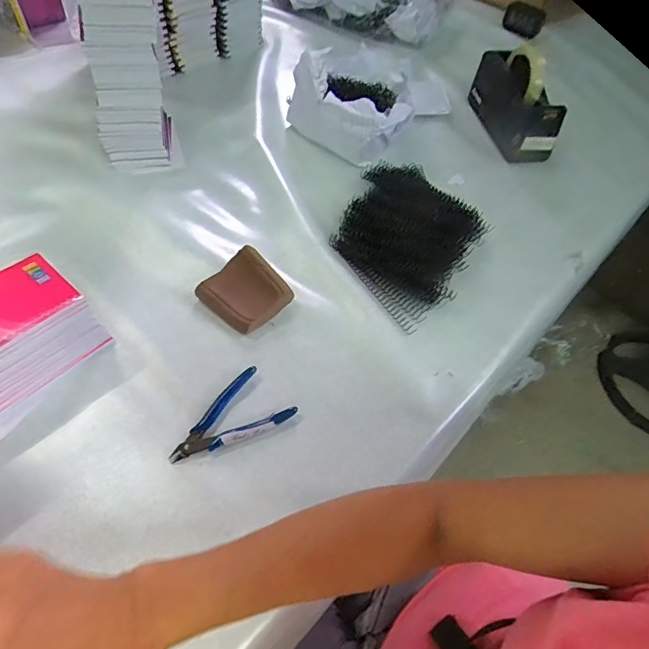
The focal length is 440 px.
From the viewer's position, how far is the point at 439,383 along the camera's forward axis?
502mm

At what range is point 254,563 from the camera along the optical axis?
0.939 ft

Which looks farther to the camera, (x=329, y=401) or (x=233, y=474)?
(x=329, y=401)

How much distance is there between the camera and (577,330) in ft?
4.306

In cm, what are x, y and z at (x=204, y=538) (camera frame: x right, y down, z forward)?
(-10.5, 18.8, 38.7)

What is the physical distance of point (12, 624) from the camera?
205mm

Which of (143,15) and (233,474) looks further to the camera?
(143,15)

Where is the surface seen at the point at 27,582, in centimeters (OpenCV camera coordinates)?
(-15.1, 13.1, 22.5)

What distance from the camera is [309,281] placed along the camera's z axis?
551 mm

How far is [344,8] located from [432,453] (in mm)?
956

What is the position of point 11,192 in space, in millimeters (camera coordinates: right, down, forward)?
(-426, -179, 600)

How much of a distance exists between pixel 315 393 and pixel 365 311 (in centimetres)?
12.5

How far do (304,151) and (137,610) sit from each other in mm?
658

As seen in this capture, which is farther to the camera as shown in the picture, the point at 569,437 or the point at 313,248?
the point at 569,437

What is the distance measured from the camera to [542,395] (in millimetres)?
1452

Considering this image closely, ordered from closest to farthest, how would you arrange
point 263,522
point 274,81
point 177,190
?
point 263,522, point 177,190, point 274,81

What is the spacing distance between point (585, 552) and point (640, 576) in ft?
0.099

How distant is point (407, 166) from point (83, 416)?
56.9 cm

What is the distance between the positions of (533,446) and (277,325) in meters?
1.192

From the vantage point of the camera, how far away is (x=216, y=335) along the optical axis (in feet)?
1.683

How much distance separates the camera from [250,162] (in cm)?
70.3

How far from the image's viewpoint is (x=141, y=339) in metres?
0.523

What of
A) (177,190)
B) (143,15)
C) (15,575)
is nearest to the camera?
(15,575)
